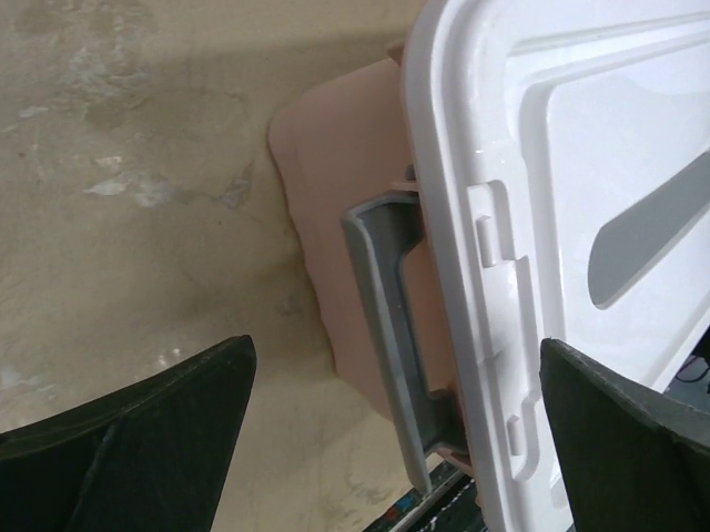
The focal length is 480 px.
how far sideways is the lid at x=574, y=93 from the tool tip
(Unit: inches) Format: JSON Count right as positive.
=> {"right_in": 2.3}
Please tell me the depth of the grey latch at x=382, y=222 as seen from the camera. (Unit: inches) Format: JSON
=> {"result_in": 5.6}
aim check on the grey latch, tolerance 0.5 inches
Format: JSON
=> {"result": false}
